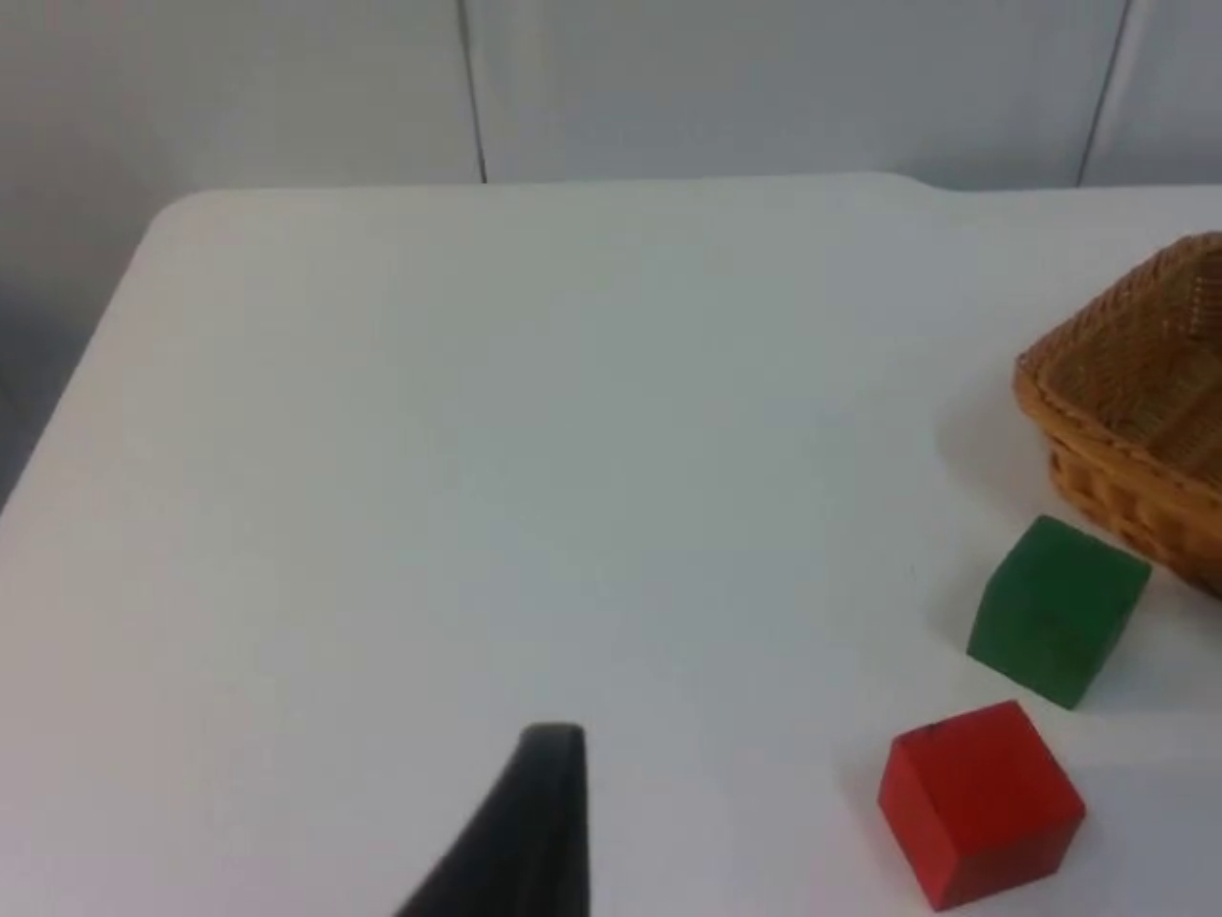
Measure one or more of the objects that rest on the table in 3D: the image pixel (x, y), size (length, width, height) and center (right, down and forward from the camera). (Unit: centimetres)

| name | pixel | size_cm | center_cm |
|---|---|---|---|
| red cube | [976, 803] | [5.1, 4.9, 4.9] | [13.1, 12.9, 42.3] |
| green cube | [1062, 598] | [5.0, 4.9, 5.1] | [18.3, 6.7, 48.4] |

